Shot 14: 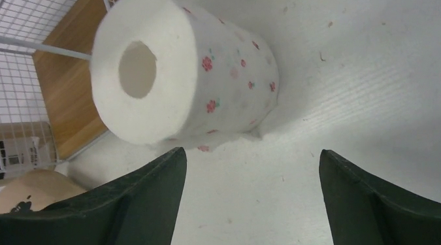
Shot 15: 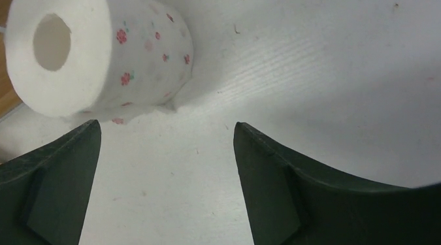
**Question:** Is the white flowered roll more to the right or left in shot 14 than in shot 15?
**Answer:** Right

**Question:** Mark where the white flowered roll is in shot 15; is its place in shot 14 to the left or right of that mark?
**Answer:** Right

